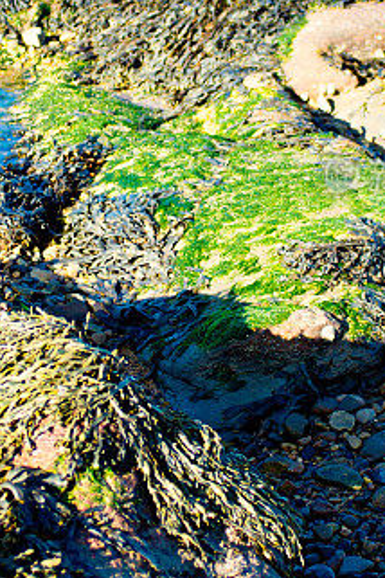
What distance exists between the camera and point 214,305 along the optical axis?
4608 millimetres

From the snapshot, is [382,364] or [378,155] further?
[378,155]

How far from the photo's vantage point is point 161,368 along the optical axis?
443 centimetres

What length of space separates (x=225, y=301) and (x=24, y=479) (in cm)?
205

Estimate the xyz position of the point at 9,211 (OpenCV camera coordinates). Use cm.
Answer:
(-110, -47, 511)

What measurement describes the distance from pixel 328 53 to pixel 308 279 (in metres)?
2.55

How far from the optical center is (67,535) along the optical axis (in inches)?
106

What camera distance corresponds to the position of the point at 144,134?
5812mm

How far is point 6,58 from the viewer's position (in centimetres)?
698

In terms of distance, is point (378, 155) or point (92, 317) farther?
point (378, 155)

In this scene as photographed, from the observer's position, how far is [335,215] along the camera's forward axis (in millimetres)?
5007

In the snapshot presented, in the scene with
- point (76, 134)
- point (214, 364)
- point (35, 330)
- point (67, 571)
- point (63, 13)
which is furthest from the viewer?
point (63, 13)

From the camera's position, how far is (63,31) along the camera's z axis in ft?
23.6

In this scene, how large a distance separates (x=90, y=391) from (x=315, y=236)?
2.19 meters

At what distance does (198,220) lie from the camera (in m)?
5.10

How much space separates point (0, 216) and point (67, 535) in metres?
2.72

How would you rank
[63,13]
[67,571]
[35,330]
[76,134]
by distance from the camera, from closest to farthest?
[67,571] → [35,330] → [76,134] → [63,13]

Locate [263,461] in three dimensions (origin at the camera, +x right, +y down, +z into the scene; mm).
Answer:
(317, 777, 4114)

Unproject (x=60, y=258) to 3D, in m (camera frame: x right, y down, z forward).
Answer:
(-0.78, -0.18, 5.01)

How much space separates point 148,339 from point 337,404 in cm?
99

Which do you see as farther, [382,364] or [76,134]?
[76,134]

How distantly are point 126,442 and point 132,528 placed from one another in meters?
0.28

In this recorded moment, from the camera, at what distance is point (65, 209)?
5.36 m
